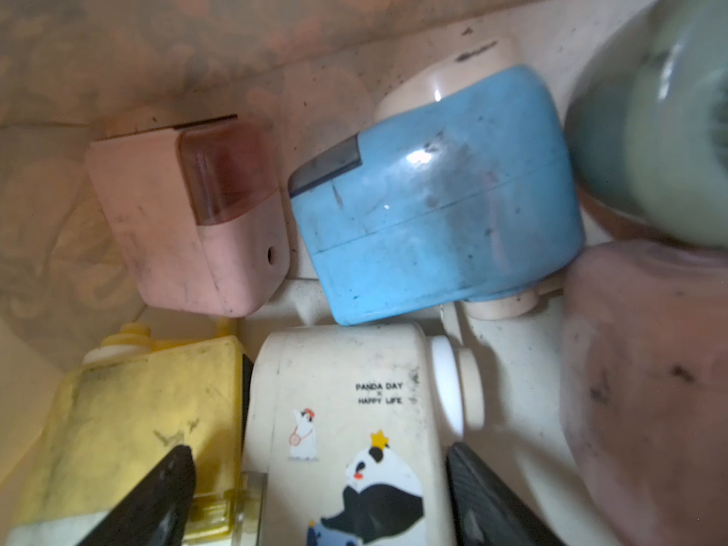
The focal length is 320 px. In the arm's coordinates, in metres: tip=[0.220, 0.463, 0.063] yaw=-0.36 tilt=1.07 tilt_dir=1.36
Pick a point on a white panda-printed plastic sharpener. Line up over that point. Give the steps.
White panda-printed plastic sharpener: pixel (348, 396)
Spot straight below the gripper: (323, 463)
Offset right in the image: about 0.009 m
Offset up in the image: about 0.017 m
Image right, in the arm's axes = (cos(yaw), sin(yaw)) = (cos(-0.36), sin(-0.36)) = (0.936, -0.352)
Image up, in the arm's axes = (-sin(yaw), cos(yaw)) = (0.352, 0.936)
Move = offset right * image right + offset up * image up = 0.009 * (0.936, -0.352) + 0.017 * (0.352, 0.936) = (0.014, 0.013) m
New position = tip + move = (0.220, 0.463) + (0.014, 0.013) = (0.234, 0.476) m
Length of the move = sqrt(0.014^2 + 0.013^2) = 0.019 m
Lined up before moving (within 0.02 m)? 0.019 < 0.02, so yes
